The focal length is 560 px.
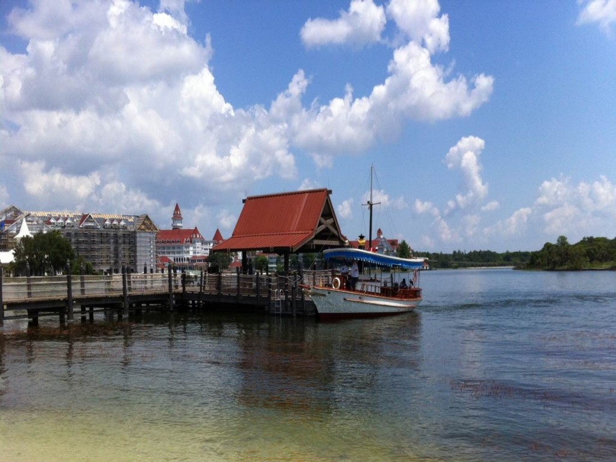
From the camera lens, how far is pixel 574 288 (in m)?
68.1

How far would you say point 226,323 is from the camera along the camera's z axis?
30.1 meters

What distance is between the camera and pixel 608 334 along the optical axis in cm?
2507

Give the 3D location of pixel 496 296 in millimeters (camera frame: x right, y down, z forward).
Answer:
(18647, 6441, 54947)

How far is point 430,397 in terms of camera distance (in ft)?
44.9

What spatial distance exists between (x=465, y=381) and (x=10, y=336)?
19841 millimetres

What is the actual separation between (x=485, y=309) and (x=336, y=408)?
94.3 feet

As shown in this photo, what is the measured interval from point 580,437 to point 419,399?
3760 mm

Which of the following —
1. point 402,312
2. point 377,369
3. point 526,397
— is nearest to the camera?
point 526,397

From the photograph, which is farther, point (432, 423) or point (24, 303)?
point (24, 303)

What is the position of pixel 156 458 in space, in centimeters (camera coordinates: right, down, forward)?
(-261, 391, 954)

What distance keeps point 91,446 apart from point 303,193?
89.0 ft

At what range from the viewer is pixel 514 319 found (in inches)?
1266

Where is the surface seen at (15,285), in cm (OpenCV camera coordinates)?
(-1409, 262, 2679)

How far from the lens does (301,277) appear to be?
32.4m

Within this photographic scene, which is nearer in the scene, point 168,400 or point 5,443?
point 5,443

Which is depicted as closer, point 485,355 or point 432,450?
point 432,450

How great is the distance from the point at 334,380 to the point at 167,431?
574 cm

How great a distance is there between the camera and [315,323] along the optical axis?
28.8 metres

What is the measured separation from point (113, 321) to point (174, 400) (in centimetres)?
1939

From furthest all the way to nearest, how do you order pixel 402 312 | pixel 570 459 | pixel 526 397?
pixel 402 312, pixel 526 397, pixel 570 459

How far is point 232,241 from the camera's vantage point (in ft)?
123

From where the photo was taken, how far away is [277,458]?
9538mm
